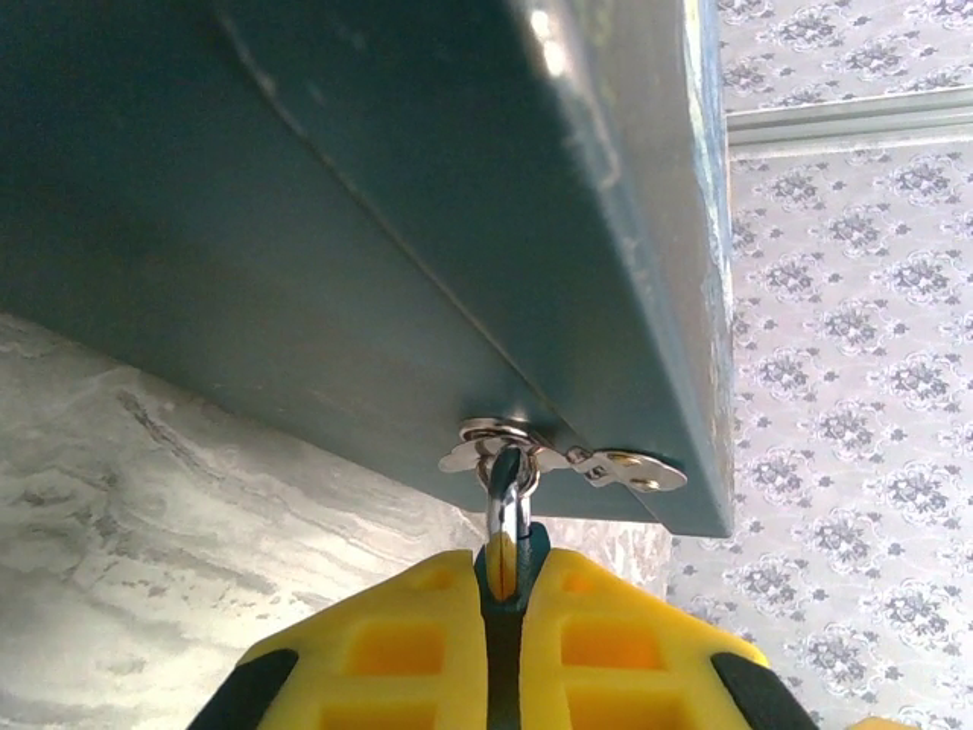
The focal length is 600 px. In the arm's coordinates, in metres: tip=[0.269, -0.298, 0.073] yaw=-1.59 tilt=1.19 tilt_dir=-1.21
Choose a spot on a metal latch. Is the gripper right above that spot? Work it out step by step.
Metal latch: pixel (631, 470)
Going straight down, the gripper lands at: (229, 533)
Offset right in the picture ≈ 0.012 m
Offset up in the picture ≈ 0.018 m
Picture right, in the arm's axes = (cos(yaw), sin(yaw)) = (cos(-1.59), sin(-1.59)) = (-0.019, -1.000)
Picture up, in the arm's axes = (-sin(yaw), cos(yaw)) = (1.000, -0.019)
Move = offset right · picture right + offset up · picture up = 0.012 · (-0.019, -1.000) + 0.018 · (1.000, -0.019) = (0.018, -0.012) m
Goal = tip + move = (0.269, -0.298) + (0.018, -0.012) = (0.287, -0.310) m
Distance to move = √(0.018² + (-0.012)²) = 0.022 m
Lined up (within 0.02 m)? 0.022 ≥ 0.02, so no
